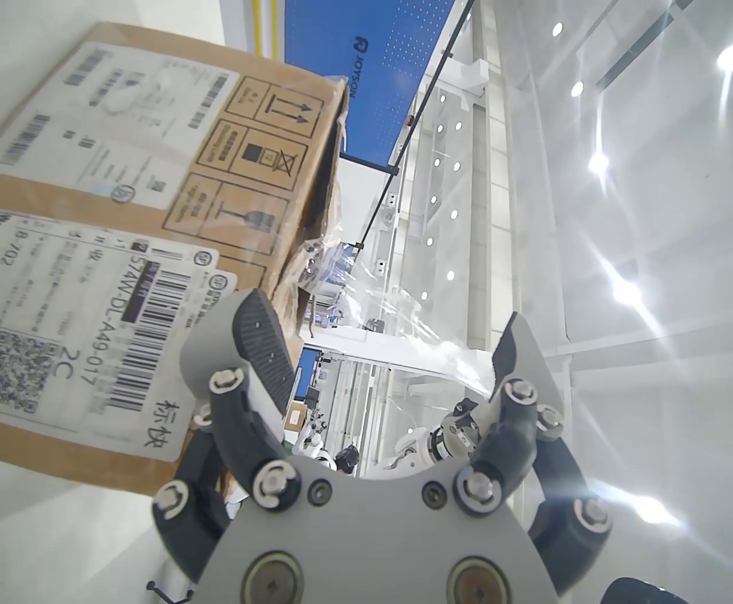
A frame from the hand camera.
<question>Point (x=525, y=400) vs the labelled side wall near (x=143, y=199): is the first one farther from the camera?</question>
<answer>nope</answer>
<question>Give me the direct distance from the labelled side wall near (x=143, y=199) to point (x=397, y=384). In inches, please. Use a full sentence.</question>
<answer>The 3D distance between the labelled side wall near (x=143, y=199) and point (x=397, y=384) comes to 255.9 in.</answer>
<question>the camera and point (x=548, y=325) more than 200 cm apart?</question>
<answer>yep</answer>
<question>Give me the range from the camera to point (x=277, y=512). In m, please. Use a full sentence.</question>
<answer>Point (x=277, y=512) is at a depth of 0.055 m.</answer>
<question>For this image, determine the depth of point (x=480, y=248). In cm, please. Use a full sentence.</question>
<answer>Seen from the camera, point (x=480, y=248) lies at a depth of 576.0 cm.</answer>
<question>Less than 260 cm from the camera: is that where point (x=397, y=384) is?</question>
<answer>nope</answer>
